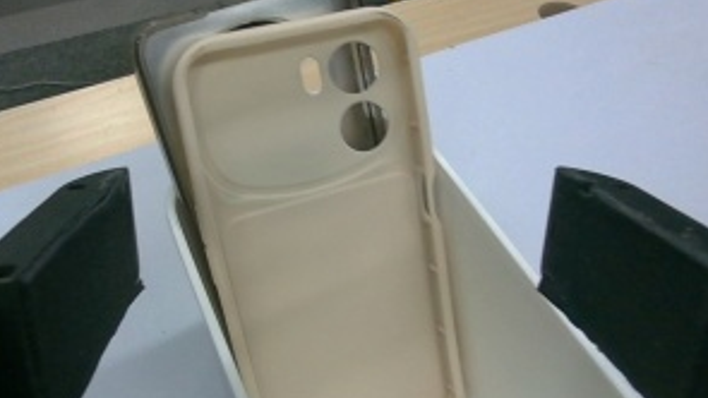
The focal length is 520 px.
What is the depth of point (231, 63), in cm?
16.3
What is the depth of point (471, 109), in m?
0.351
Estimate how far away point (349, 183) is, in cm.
18.5
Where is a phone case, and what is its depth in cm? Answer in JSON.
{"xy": [298, 92], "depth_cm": 17.3}
